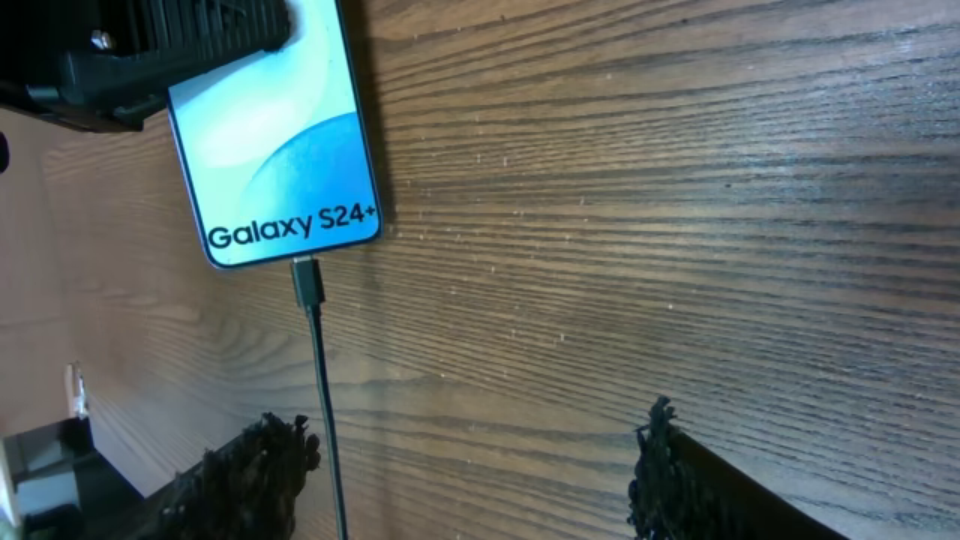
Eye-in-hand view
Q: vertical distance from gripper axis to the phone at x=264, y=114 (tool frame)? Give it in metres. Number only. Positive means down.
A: -0.045
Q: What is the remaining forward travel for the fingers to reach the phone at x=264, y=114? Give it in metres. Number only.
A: 0.139
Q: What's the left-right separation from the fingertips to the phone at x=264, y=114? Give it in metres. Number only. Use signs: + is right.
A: -0.089
